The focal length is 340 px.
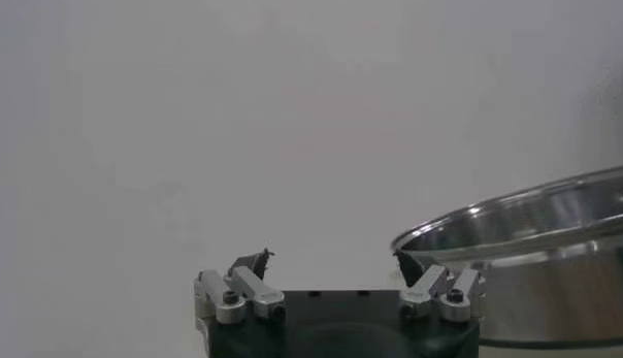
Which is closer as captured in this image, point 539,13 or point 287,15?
point 287,15

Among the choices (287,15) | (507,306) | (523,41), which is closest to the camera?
(507,306)

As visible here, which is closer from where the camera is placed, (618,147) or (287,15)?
(287,15)

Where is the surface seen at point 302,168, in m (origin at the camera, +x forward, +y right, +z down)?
(0.654, -0.017, -0.020)

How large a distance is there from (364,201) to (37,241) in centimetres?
57.3

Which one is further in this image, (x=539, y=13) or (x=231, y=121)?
(x=539, y=13)

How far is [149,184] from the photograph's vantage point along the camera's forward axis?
1.976ft

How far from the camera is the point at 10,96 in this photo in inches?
22.61

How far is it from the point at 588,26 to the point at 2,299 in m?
1.353

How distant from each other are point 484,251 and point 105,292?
1.959ft

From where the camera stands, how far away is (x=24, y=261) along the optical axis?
556 millimetres

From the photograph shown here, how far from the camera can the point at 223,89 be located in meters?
0.641

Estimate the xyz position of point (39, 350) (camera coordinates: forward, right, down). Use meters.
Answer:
(0.548, -0.439, 0.276)

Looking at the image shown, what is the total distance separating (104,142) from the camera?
0.595 meters

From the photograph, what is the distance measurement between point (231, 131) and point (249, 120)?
1.55 inches

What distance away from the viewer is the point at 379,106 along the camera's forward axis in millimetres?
697

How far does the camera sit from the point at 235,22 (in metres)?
0.659

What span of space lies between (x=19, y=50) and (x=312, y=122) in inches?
20.56

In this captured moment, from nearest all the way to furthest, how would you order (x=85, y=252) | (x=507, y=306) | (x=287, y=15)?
(x=507, y=306)
(x=85, y=252)
(x=287, y=15)

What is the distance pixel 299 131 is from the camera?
2.165 ft

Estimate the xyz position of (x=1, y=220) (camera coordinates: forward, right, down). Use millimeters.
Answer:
(555, -507, 67)

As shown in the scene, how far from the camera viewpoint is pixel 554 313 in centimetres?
21.0

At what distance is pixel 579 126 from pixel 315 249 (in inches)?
27.39
